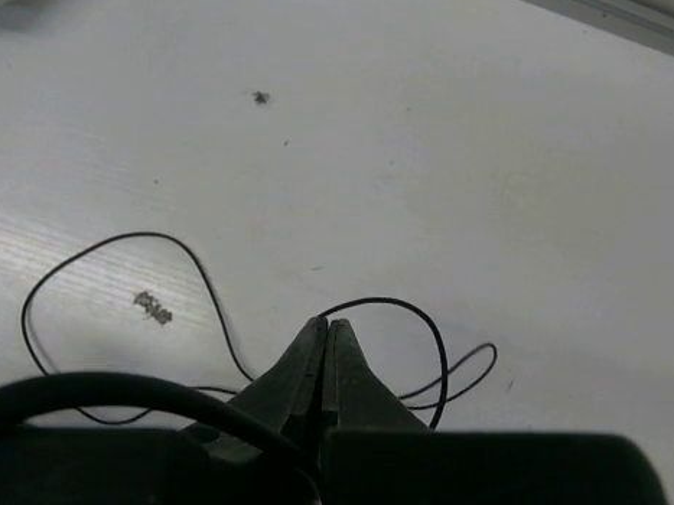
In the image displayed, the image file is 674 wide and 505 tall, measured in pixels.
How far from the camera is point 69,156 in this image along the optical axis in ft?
1.293

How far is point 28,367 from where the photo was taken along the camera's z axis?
14.85 inches

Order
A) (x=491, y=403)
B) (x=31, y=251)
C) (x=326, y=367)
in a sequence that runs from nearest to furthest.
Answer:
(x=326, y=367) → (x=31, y=251) → (x=491, y=403)

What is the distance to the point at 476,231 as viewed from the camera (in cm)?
42.5

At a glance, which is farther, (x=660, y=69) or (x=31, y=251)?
(x=660, y=69)

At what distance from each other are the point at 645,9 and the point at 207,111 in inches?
14.55

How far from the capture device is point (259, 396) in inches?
3.62

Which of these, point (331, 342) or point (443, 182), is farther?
point (443, 182)

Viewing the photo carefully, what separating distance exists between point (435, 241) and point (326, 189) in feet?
0.291

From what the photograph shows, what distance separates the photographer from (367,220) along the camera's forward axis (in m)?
0.415

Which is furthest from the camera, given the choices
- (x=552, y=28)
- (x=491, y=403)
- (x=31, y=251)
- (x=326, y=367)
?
(x=552, y=28)

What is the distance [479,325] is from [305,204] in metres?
0.157

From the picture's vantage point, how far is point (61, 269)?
1.266ft

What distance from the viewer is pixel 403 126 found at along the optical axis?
0.426 metres

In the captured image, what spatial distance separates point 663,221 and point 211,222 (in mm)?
353

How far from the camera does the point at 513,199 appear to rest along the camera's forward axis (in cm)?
43.1

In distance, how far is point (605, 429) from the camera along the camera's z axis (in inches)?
16.62

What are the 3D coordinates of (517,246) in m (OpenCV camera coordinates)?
(0.137, -0.005, 0.428)

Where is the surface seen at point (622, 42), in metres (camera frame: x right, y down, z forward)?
(0.235, -0.172, 0.457)

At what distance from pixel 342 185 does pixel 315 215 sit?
0.030 m

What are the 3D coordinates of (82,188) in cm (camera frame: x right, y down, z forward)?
(-17.5, -4.4, 39.3)

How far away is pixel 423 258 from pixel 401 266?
17mm

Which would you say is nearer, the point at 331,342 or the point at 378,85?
the point at 331,342
